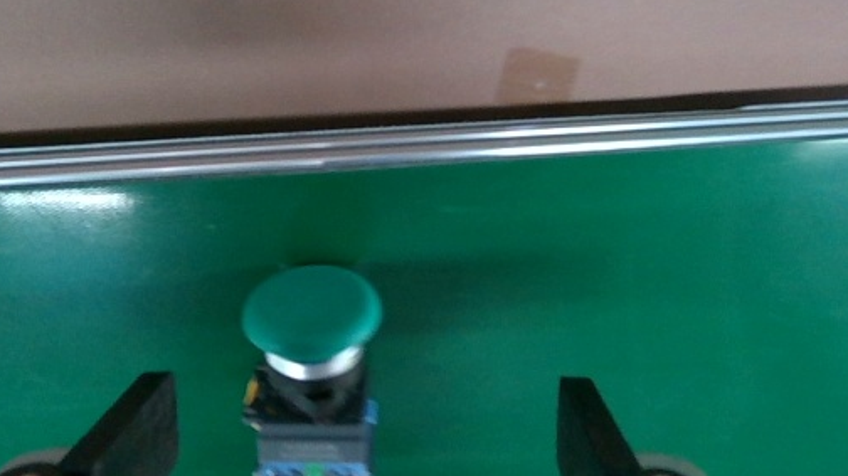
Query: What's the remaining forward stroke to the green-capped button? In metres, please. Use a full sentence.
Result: The forward distance from the fingertips along the tool axis to the green-capped button is 0.034 m.
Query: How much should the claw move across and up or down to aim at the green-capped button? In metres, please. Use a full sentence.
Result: Depth aside, aligning with the green-capped button needs a move of 0.021 m left and 0.009 m up.
